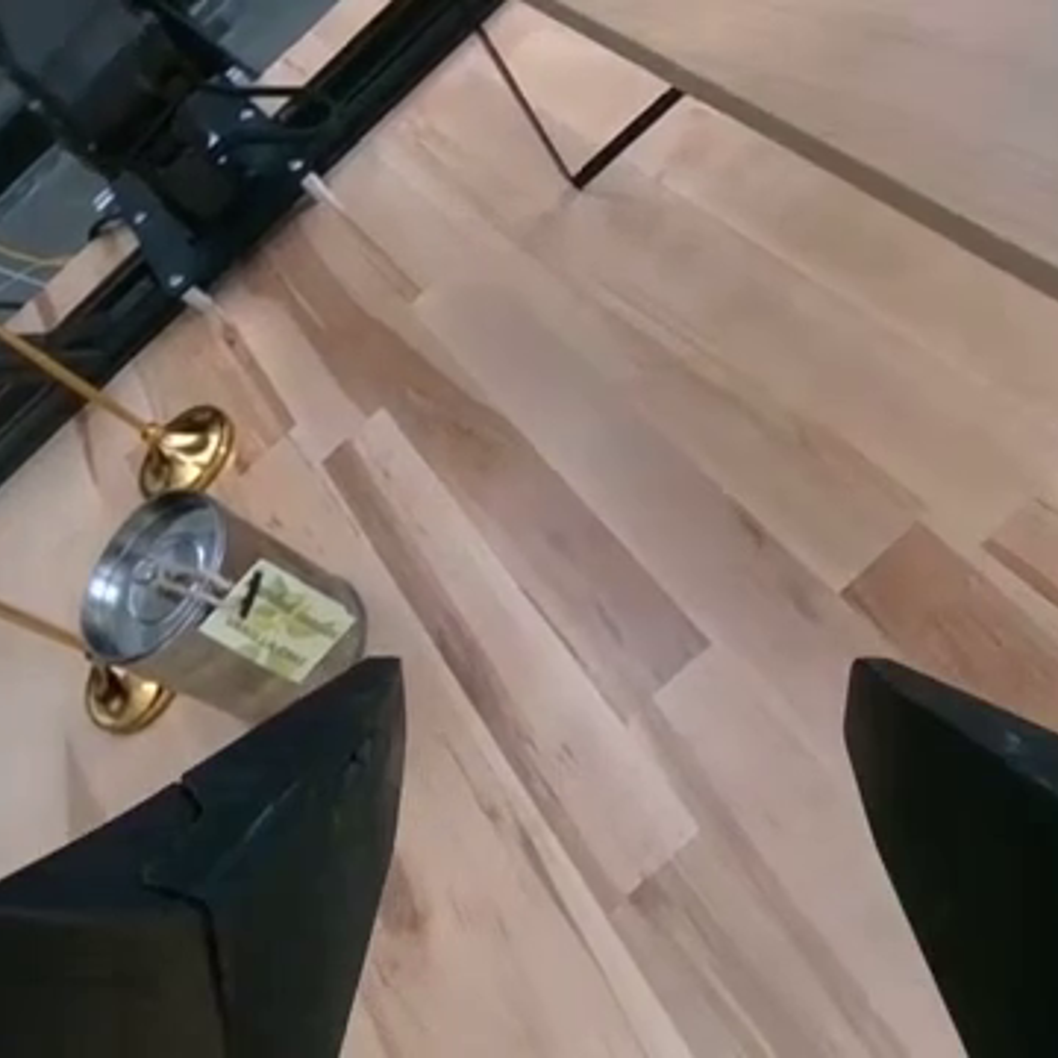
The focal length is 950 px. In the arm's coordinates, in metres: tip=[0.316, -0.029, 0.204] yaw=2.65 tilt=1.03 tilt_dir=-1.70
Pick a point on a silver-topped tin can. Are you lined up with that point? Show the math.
Silver-topped tin can: at (198, 601)
Spot straight below the gripper: (980, 954)
Offset right in the image ~ -0.233 m
Offset up in the image ~ 0.126 m
Image right, in the arm's axes = (cos(yaw), sin(yaw)) = (cos(2.65), sin(2.65)) = (-0.882, 0.472)
Image up, in the arm's axes = (-sin(yaw), cos(yaw)) = (-0.472, -0.882)
Move = offset right * image right + offset up * image up = -0.233 * (-0.882, 0.472) + 0.126 * (-0.472, -0.882) = (0.146, -0.221) m
Goal = tip + move = (0.316, -0.029) + (0.146, -0.221) = (0.462, -0.250) m
Distance to move = sqrt(0.146**2 + (-0.221)**2) = 0.265 m
Lined up (within 0.02 m)? 0.265 >= 0.02, so no
